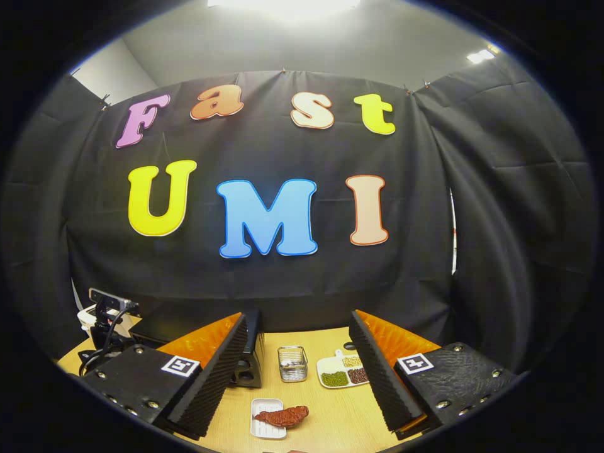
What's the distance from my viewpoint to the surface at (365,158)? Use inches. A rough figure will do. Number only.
30

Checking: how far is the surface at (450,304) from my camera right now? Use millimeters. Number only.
658

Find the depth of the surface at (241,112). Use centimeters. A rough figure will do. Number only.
66

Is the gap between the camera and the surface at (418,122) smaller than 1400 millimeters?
Yes.

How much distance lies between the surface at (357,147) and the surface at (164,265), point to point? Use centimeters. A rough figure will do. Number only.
92

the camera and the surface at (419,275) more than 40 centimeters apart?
Yes.

